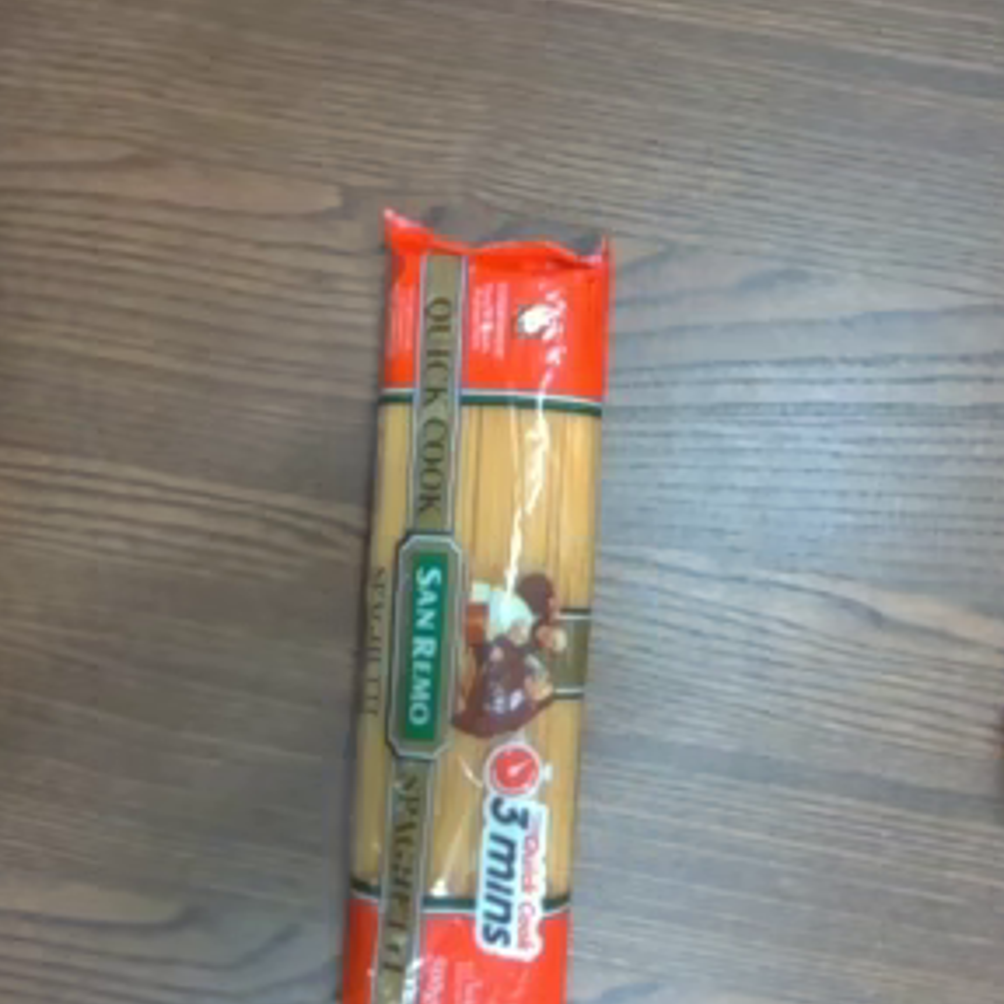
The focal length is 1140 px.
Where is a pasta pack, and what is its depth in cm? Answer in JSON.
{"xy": [495, 351], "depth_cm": 40.9}
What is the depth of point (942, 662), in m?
0.444
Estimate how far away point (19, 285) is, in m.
0.443
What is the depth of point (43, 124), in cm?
44.6
